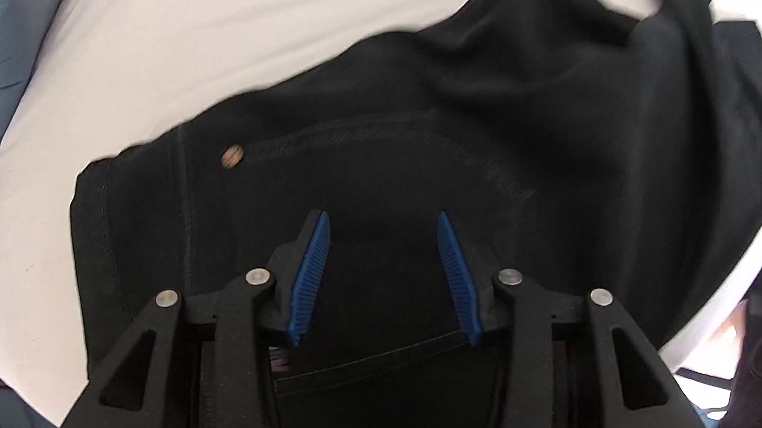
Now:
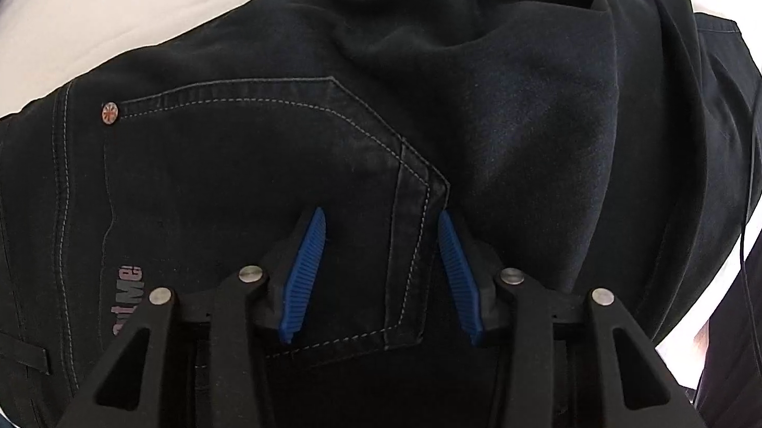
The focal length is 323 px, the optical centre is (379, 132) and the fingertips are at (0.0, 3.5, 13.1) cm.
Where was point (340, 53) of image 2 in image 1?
[433, 95]
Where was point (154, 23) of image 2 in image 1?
[247, 67]
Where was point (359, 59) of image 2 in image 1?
[451, 99]
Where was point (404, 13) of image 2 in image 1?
[485, 59]
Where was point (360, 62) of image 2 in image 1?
[452, 101]
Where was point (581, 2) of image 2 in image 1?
[620, 38]
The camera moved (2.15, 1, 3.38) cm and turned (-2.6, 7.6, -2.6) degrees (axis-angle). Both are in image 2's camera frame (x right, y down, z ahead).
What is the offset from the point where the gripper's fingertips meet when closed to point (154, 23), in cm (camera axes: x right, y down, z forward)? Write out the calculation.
In image 1: (247, 67)
Lens distortion: too large to triangulate
Depth by eye ≈ 17.6 cm
Right of the camera ≈ -15.7 cm
Down from the camera ≈ -7.7 cm
From the fingertips = (right, down, depth) − fingertips = (-15.7, -7.7, 17.6) − (0.0, 3.5, 13.1) = (-15.7, -11.2, 4.5) cm
Between the fingers? no
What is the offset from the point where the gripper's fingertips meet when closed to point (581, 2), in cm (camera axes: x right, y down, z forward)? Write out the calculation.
In image 1: (620, 38)
Lens distortion: too large to triangulate
Depth by eye ≈ 14.9 cm
Right of the camera ≈ 11.7 cm
Down from the camera ≈ -7.6 cm
From the fingertips = (right, down, depth) − fingertips = (11.7, -7.6, 14.9) − (0.0, 3.5, 13.1) = (11.7, -11.1, 1.8) cm
Between the fingers? no
